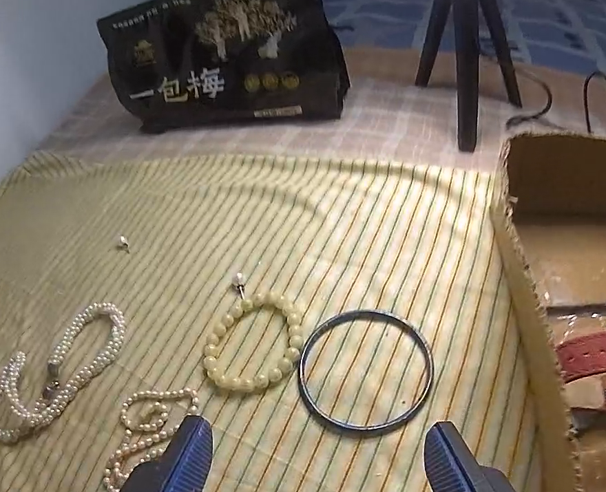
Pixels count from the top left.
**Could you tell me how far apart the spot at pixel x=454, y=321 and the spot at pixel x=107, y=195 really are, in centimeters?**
31.5 cm.

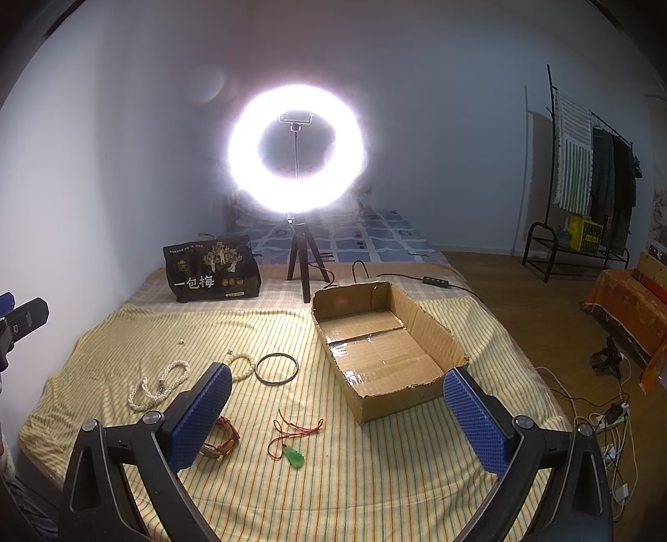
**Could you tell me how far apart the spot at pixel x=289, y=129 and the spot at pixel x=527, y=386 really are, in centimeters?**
66.1 cm.

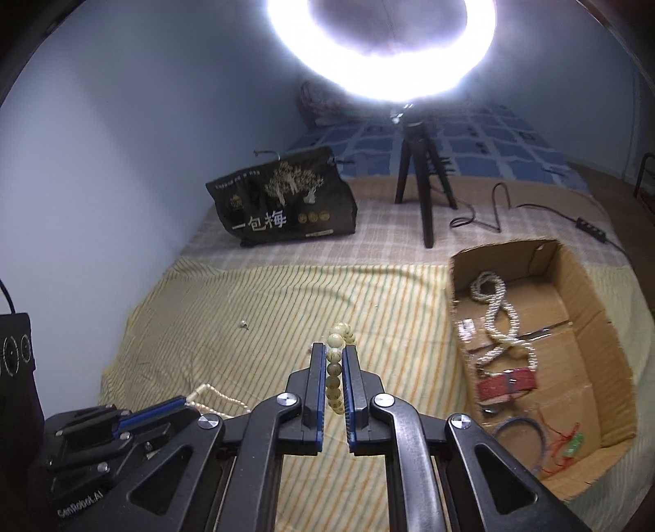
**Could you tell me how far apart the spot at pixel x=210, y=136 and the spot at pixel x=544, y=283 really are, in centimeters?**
81.6 cm.

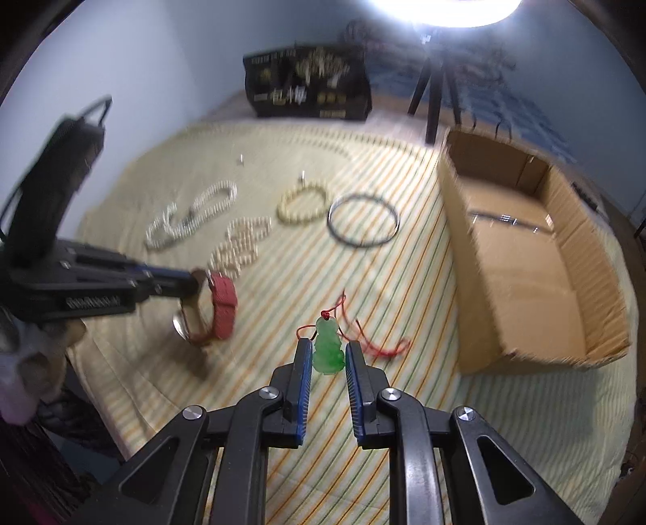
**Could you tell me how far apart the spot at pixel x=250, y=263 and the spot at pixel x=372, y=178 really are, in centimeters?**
17.0 cm.

